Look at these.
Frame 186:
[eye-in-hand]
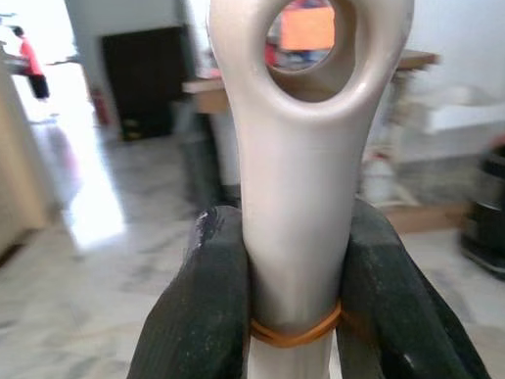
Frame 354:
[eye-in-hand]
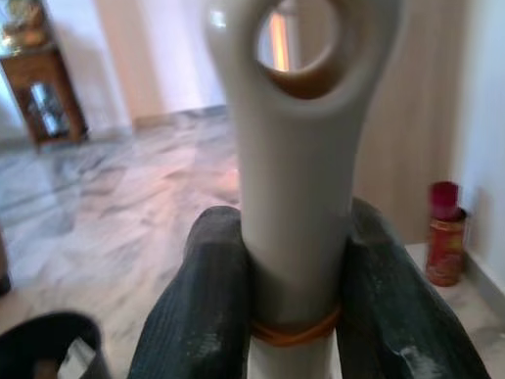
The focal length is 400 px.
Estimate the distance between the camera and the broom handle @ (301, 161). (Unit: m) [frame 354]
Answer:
0.062m
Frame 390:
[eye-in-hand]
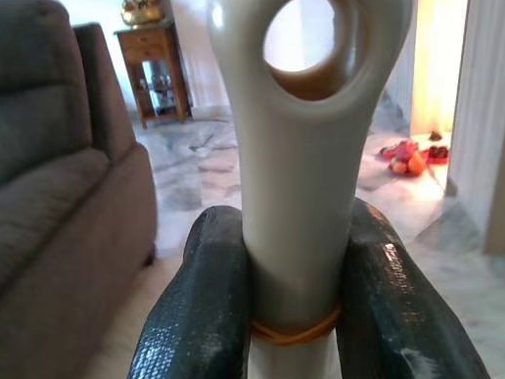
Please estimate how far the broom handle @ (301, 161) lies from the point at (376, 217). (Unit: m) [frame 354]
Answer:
0.029m
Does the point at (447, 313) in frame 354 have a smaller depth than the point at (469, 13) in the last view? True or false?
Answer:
true
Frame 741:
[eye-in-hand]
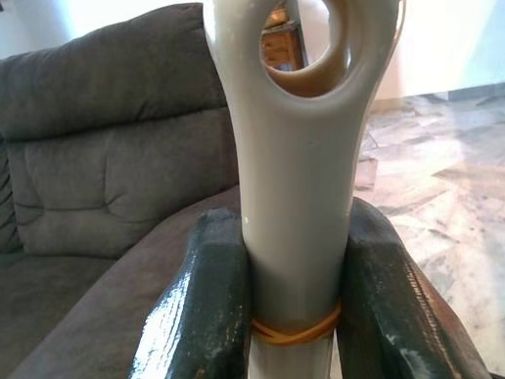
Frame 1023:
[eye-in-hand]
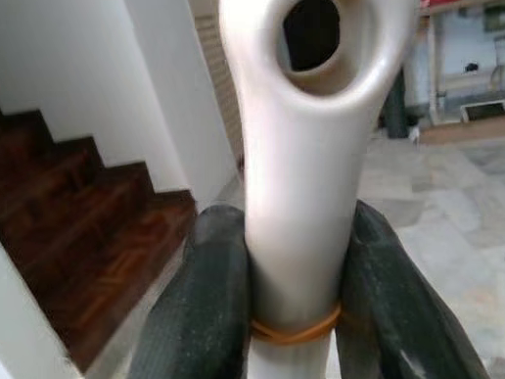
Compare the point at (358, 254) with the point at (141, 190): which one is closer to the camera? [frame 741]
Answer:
the point at (358, 254)
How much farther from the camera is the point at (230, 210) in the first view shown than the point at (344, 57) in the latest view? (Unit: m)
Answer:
0.023m
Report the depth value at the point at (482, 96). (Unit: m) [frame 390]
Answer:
1.210m
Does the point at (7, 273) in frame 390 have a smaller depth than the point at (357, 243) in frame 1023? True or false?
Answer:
false
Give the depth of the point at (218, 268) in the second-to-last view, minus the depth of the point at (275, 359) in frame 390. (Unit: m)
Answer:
-0.020m
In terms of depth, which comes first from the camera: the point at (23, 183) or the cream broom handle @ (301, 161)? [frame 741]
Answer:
the cream broom handle @ (301, 161)
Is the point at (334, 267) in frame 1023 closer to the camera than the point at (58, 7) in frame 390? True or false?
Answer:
true
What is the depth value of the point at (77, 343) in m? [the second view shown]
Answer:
0.894m
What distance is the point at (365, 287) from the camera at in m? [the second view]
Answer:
0.066m
